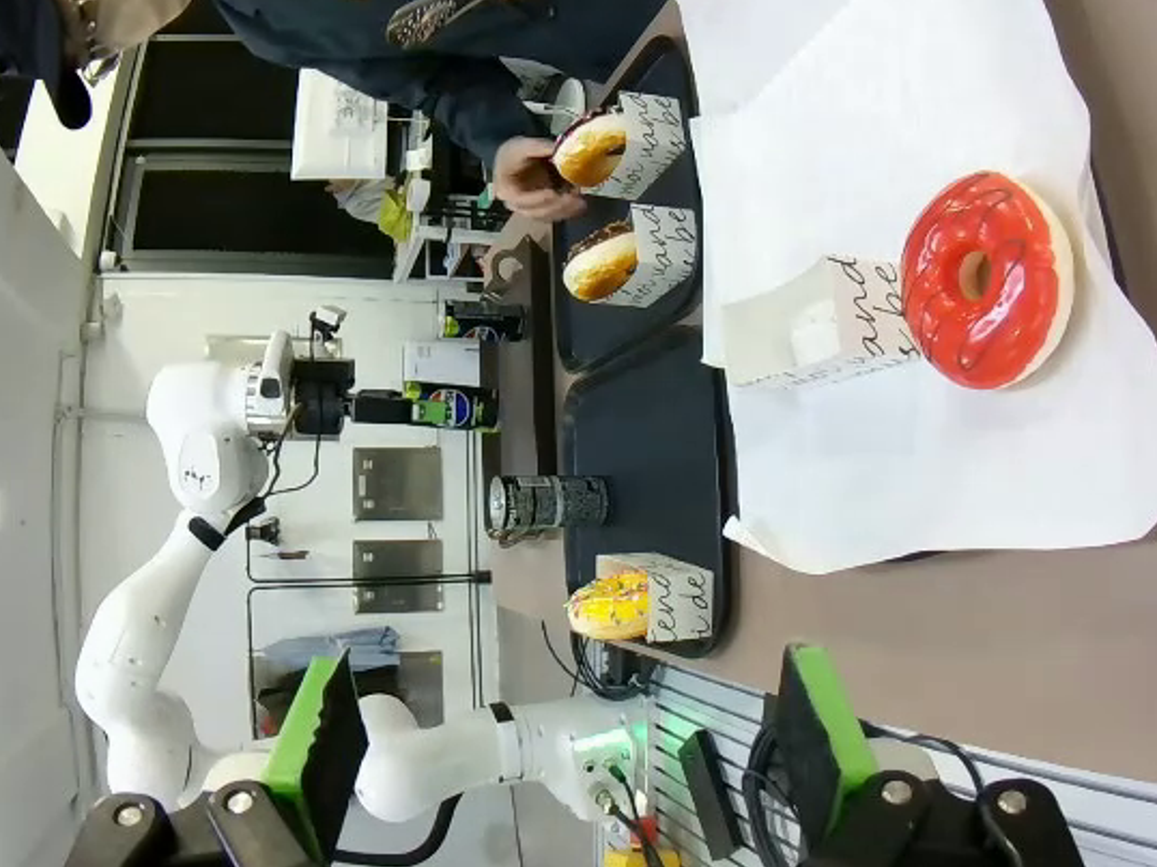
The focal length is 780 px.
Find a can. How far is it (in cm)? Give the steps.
Location: (480, 321)
Edges: (438, 318), (524, 326)
Span in pixels = √((524 − 438)² + (326 − 318)²) = 86 px
Physical span ≈ 11.5 cm
Depth = focal length × physical span ÷ span in pixels = 780 × 11.5 ÷ 86 = 104.3 cm
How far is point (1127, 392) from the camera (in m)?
0.244
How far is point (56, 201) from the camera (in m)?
3.055
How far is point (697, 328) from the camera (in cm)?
61.2
